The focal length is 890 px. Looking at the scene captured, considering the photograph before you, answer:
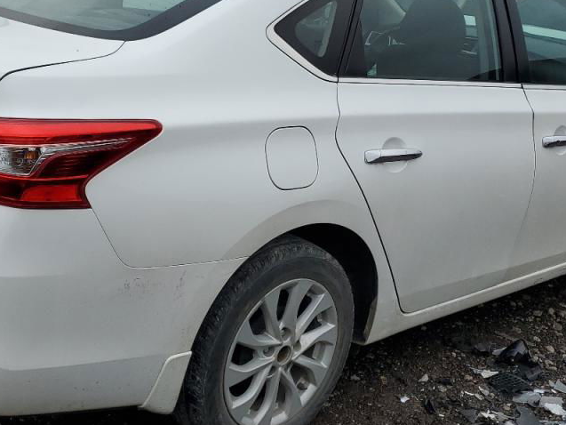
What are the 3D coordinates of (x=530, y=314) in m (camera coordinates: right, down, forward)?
(1.16, 0.47, 4.31)

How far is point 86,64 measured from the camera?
2.23 m

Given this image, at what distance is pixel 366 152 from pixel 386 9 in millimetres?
539

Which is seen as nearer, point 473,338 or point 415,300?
point 415,300

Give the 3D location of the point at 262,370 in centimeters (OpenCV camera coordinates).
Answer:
(-6, 48, 276)

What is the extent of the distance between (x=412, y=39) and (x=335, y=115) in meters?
0.58

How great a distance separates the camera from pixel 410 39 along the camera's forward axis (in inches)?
120

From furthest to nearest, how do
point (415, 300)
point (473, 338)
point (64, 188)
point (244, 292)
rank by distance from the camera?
point (473, 338), point (415, 300), point (244, 292), point (64, 188)

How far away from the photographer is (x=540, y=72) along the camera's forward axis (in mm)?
3530

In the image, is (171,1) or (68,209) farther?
(171,1)

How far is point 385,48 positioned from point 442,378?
53.9 inches

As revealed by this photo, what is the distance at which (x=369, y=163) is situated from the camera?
2.76m

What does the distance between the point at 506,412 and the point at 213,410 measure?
50.5 inches

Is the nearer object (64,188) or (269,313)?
(64,188)

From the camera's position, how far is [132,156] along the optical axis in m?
2.20

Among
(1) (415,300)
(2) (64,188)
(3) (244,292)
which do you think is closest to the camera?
(2) (64,188)

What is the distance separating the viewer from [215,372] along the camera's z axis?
2.57 m

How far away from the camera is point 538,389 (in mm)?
3595

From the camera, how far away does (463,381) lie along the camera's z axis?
356 cm

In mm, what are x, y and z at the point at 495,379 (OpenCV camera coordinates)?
(832, 649, 3620)

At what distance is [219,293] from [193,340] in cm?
14

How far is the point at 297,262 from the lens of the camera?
2674 mm

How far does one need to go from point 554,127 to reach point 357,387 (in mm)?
1256
